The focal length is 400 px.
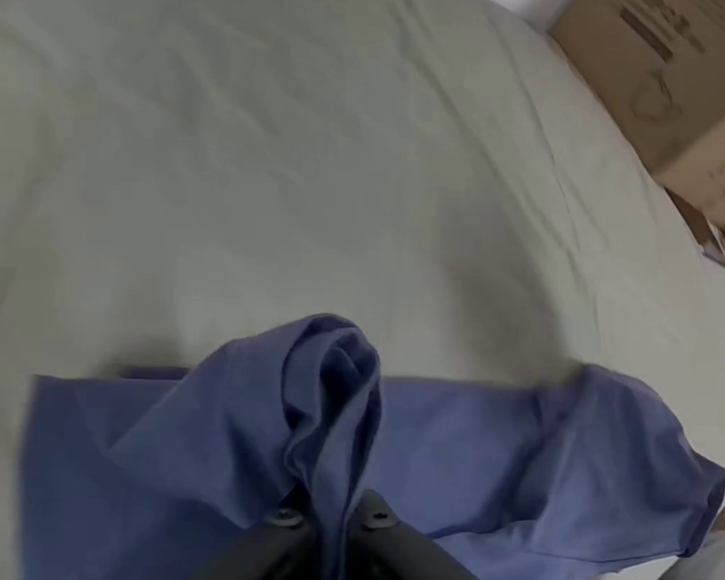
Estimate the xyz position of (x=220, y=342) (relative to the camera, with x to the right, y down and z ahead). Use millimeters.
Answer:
(-77, 28, 206)

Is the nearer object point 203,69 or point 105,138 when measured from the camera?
point 105,138

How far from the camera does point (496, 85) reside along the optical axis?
0.514 meters

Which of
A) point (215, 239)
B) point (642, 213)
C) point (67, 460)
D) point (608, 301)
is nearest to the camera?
point (67, 460)

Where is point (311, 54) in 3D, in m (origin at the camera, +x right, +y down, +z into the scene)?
(-0.050, -0.249, 0.374)

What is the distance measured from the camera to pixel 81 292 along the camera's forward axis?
0.186 m

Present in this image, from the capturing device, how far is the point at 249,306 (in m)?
0.223

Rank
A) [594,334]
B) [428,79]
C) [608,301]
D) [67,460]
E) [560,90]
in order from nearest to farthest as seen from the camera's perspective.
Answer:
[67,460], [594,334], [608,301], [428,79], [560,90]

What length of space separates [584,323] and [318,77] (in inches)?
13.57

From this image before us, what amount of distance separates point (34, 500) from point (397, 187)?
319mm

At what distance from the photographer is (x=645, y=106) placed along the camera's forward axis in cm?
69.2

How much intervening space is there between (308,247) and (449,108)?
273mm

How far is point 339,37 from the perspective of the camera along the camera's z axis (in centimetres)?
41.4

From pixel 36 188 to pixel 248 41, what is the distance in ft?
0.848

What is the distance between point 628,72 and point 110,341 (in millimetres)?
1080

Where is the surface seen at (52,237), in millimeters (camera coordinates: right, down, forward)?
(-185, -35, 191)

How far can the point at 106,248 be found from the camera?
0.203 m

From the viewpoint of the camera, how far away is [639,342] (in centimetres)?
37.6

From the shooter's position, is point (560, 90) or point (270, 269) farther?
point (560, 90)

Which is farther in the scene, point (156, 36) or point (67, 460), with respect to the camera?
point (156, 36)

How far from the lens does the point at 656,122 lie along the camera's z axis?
67.2cm

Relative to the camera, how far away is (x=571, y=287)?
356 mm

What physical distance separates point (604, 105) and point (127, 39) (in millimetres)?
954
